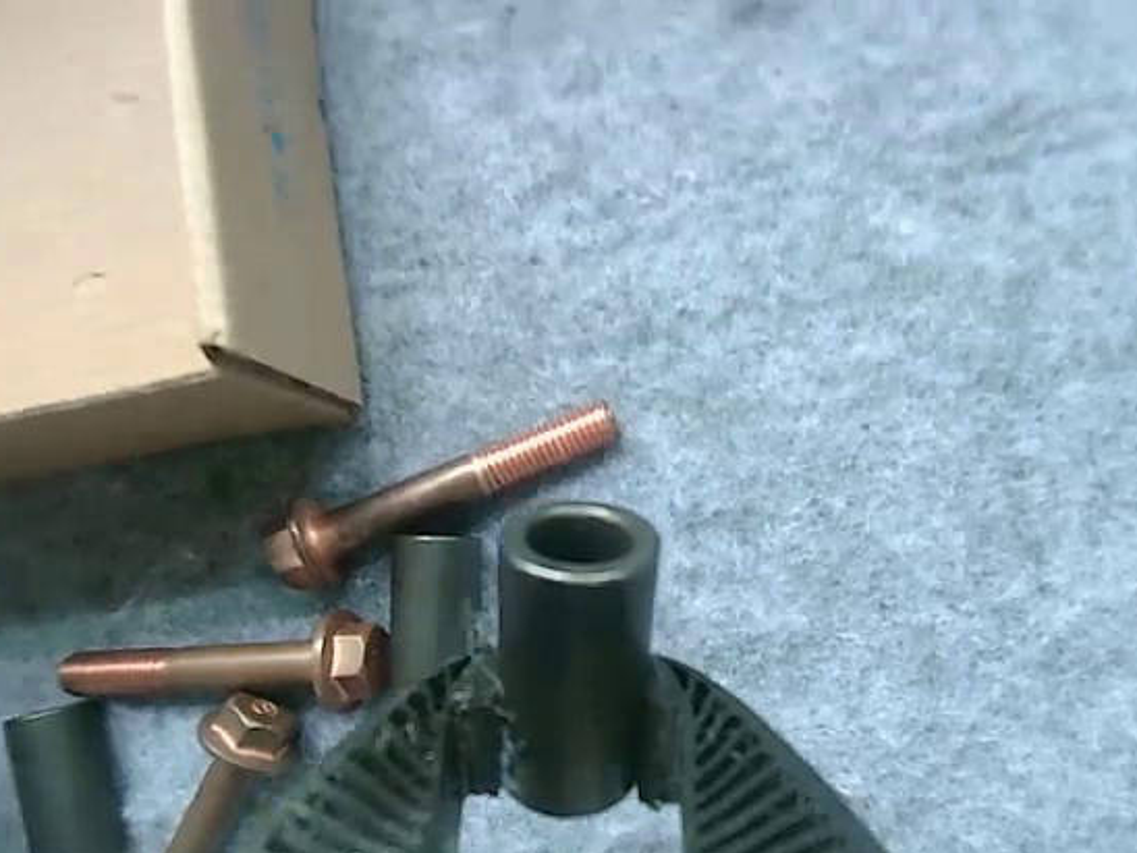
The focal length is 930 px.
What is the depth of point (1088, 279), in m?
0.179
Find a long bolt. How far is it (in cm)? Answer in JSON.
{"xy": [245, 735], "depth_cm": 18.4}
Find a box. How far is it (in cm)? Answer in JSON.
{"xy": [144, 279], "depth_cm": 20.3}
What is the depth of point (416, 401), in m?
0.197
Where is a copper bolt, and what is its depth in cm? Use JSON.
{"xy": [306, 551], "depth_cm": 18.3}
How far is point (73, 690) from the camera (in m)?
0.200
